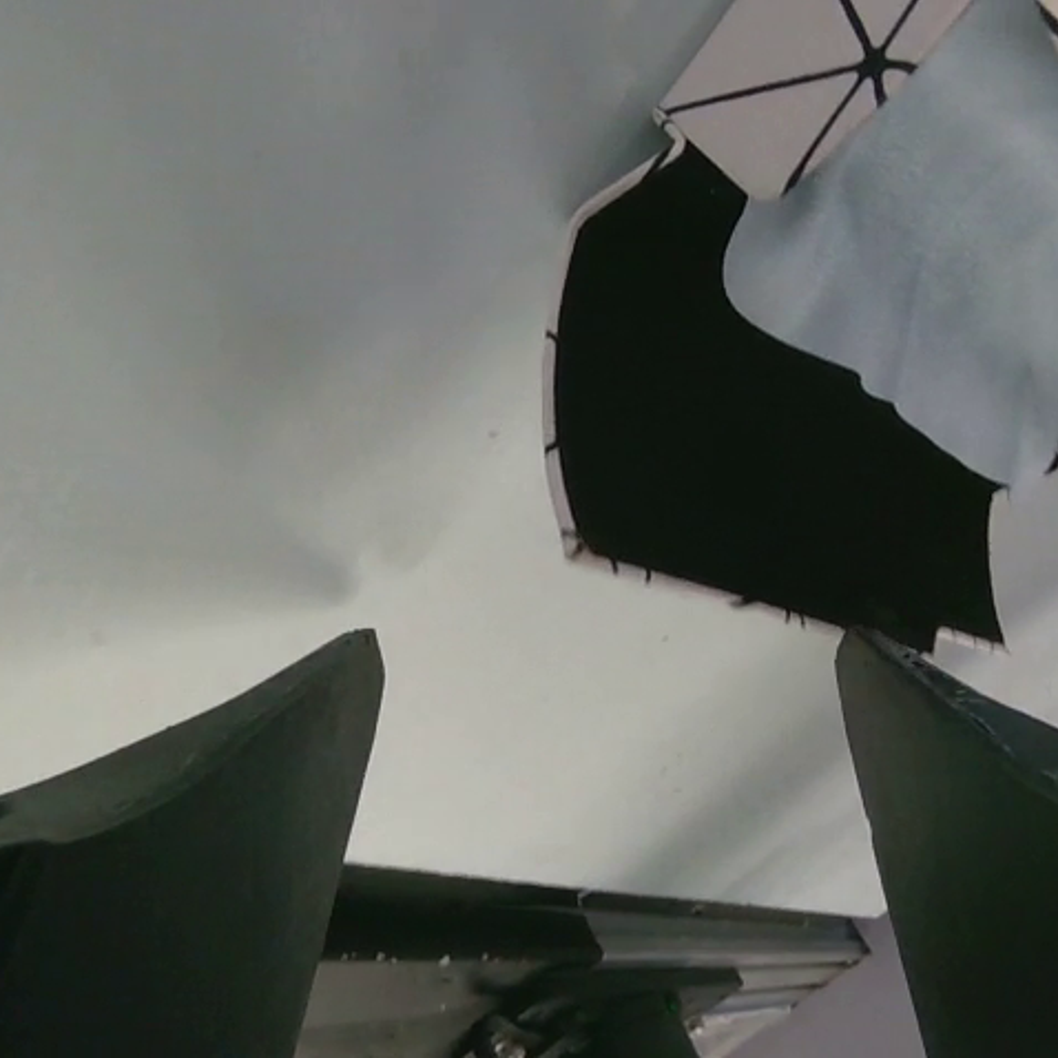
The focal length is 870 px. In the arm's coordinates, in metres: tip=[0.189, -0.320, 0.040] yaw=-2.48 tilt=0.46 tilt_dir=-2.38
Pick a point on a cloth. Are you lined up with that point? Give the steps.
Cloth: pixel (939, 262)
Going straight down, the gripper lands at: (534, 520)
Offset right in the picture: about 0.089 m
Offset up in the picture: about 0.032 m
Picture right, in the arm's axes = (cos(yaw), sin(yaw)) = (cos(-2.48), sin(-2.48)) = (-0.789, -0.614)
Picture up, in the arm's axes = (-sin(yaw), cos(yaw)) = (0.614, -0.789)
Move = offset right * picture right + offset up * picture up = 0.089 * (-0.789, -0.614) + 0.032 * (0.614, -0.789) = (-0.051, -0.080) m
Target = tip + move = (0.189, -0.320) + (-0.051, -0.080) = (0.138, -0.400) m
Length of the move = sqrt((-0.051)^2 + (-0.080)^2) = 0.095 m
Lined up (within 0.02 m)? 0.095 >= 0.02, so no
